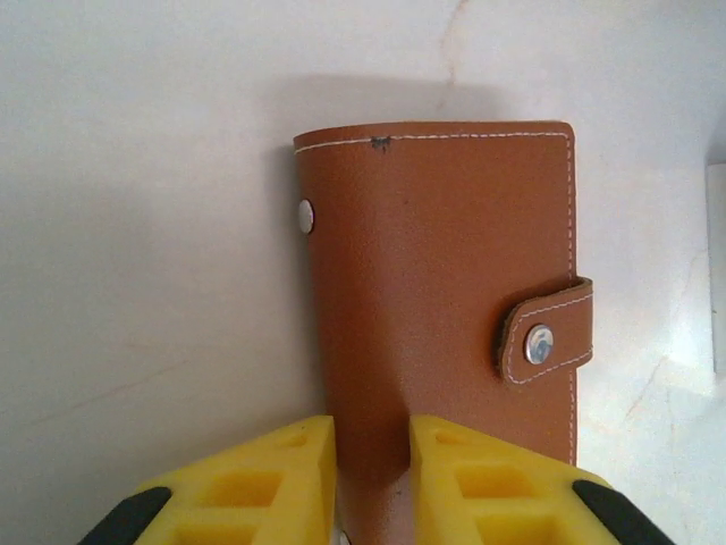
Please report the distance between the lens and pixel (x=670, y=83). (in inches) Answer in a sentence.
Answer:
Looking through the camera, pixel (x=670, y=83) is about 7.3 inches away.
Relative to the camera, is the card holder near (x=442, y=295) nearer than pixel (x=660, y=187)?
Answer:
Yes.
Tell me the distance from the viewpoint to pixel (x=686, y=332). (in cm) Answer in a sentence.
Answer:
The camera is separated from pixel (x=686, y=332) by 20.7 centimetres.
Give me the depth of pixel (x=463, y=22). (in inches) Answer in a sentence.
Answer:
The distance from the camera to pixel (x=463, y=22) is 4.7 inches.
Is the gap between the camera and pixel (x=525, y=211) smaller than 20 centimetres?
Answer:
Yes.
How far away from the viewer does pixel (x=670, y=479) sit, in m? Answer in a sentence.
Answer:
Pixel (x=670, y=479) lies at roughly 0.208 metres from the camera.
